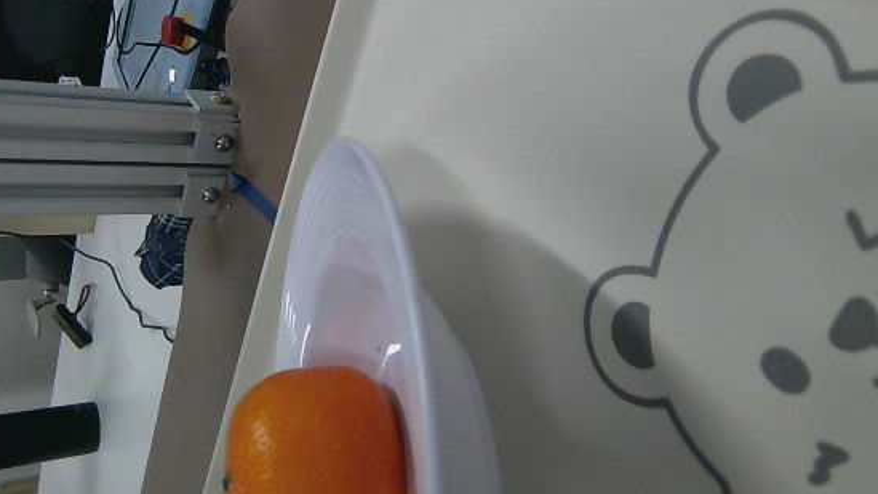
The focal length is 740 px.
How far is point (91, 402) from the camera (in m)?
1.082
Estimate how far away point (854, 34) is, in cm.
15.2
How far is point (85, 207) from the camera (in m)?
0.386
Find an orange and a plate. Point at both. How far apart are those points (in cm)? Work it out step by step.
Orange: at (314, 459), depth ≈ 18.3 cm
Plate: at (357, 309), depth ≈ 26.0 cm
Offset across the image ≈ 2.2 cm
Depth offset = 26.0 - 18.3 = 7.7 cm
Distance = √(offset across the image² + depth offset²) = √(2.2² + 7.7²) = 8.0 cm
